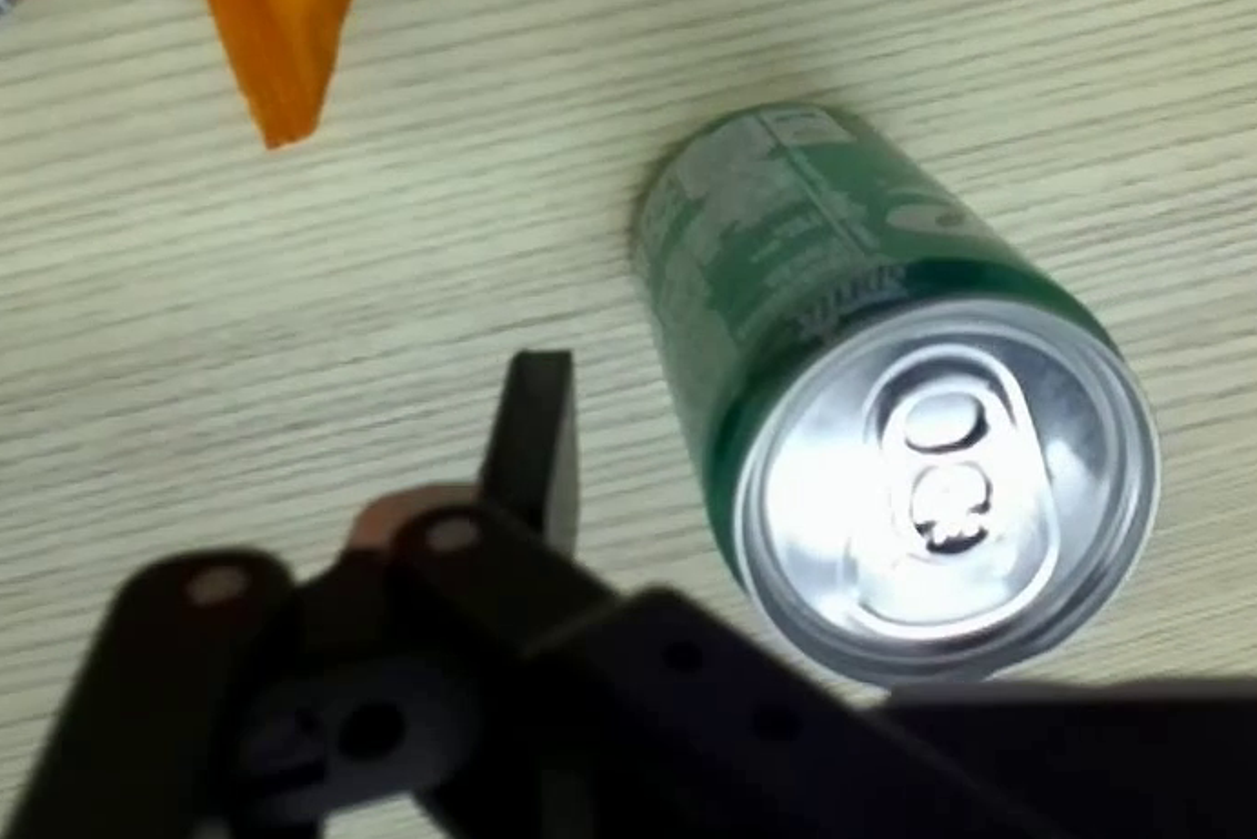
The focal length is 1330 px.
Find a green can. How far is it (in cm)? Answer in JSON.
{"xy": [801, 262], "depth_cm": 17.2}
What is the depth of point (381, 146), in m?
0.241
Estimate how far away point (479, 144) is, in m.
0.244
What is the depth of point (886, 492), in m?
0.161
